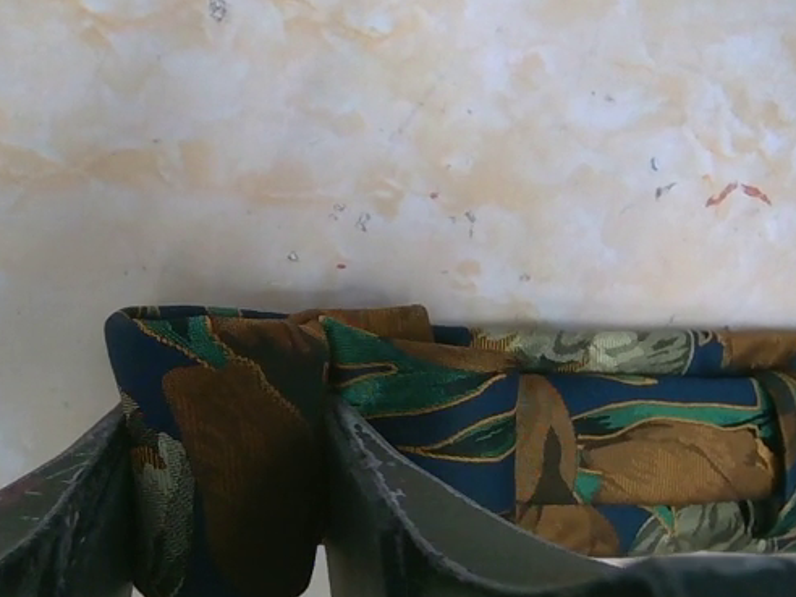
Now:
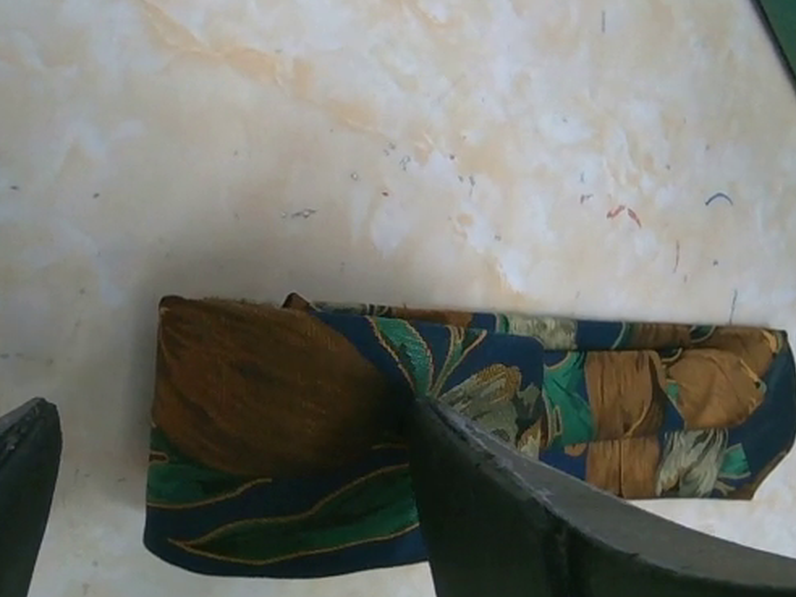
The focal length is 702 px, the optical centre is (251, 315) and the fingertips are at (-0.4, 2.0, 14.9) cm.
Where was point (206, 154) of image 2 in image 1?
[90, 284]
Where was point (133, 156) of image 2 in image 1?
[3, 309]
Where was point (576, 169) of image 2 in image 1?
[641, 156]
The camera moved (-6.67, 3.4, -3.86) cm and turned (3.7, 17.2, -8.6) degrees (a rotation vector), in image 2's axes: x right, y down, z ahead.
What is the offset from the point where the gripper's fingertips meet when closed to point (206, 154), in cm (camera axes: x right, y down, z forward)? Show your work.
Same point in image 1: (90, 284)
Lens distortion: small
Without the rotation = (90, 284) rotated by (-3.7, -17.2, 8.6) degrees = (-151, 285)
Parallax in x = -151 - 206 = -357 px
Pixels from centre = -151 - 251 = -402 px
Depth = (focal length × move right - pixels from centre × move ahead) / parallax = (702 × (-6.67) - (-402) × (-3.86)) / (-357) = (-4682.34 - 1551.72) / (-357) = -6234.06 / (-357) = 17.5 cm
Right of the camera = (x - centre x) × depth / focal length = (206 - 251) × 17.5 / 702 = -1.1 cm
Down from the camera = (y - centre y) × depth / focal length = (154 - 315) × 17.5 / 702 = -4.0 cm
From the fingertips = (right, down, depth) - fingertips = (-1.1, -4.0, 17.5) - (-0.4, 2.0, 14.9) = (-0.7, -6.0, 2.6) cm
Between the fingers? no
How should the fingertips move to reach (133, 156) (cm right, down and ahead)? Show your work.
Same point in image 1: (3, 309)
Lens distortion: small
Without the rotation = (3, 309) rotated by (-3.7, -17.2, 8.6) degrees = (-270, 296)
Parallax in x = -270 - 133 = -403 px
Pixels from centre = -270 - 251 = -521 px
Depth = (focal length × move right - pixels from centre × move ahead) / parallax = (702 × (-6.67) - (-521) × (-3.86)) / (-403) = (-4682.34 - 2011.06) / (-403) = -6693.4 / (-403) = 16.6 cm
Right of the camera = (x - centre x) × depth / focal length = (133 - 251) × 16.6 / 702 = -2.8 cm
Down from the camera = (y - centre y) × depth / focal length = (156 - 315) × 16.6 / 702 = -3.8 cm
From the fingertips = (right, down, depth) - fingertips = (-2.8, -3.8, 16.6) - (-0.4, 2.0, 14.9) = (-2.4, -5.8, 1.7) cm
Between the fingers? no
